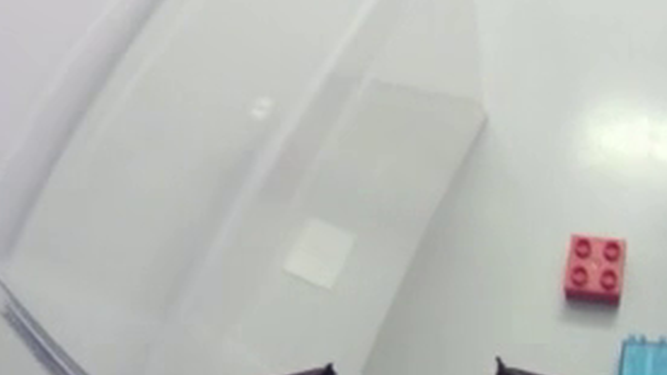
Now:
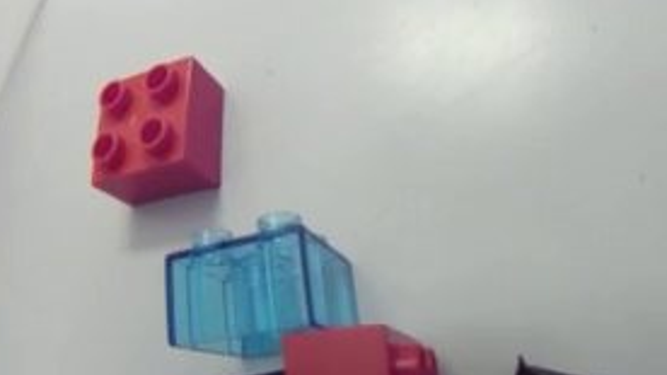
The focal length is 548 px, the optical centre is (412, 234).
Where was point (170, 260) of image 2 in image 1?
[624, 344]
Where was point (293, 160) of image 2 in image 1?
[657, 303]
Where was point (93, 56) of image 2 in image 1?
[536, 195]
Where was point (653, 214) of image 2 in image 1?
out of view
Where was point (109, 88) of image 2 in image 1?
[579, 239]
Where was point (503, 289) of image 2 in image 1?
out of view
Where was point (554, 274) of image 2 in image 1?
out of view
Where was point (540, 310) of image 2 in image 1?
out of view
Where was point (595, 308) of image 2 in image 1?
out of view
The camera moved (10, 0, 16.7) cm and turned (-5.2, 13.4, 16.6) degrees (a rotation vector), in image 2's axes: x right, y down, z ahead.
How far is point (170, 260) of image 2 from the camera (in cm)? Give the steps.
Match in image 1: (624, 344)
Lens distortion: too large to triangulate
Estimated depth ≈ 10.3 cm
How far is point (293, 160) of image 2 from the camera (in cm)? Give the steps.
Match in image 1: (657, 303)
Lens distortion: too large to triangulate
Estimated depth ≈ 13.9 cm
